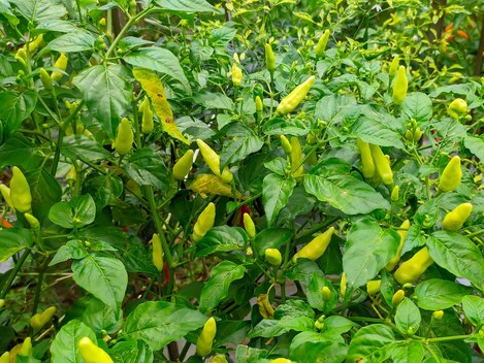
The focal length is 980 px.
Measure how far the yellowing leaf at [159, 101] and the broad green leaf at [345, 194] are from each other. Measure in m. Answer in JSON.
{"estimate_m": 0.168}
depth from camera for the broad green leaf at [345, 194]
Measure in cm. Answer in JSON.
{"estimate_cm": 72.9}
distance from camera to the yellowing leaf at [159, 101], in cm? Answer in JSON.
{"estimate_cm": 77.6}
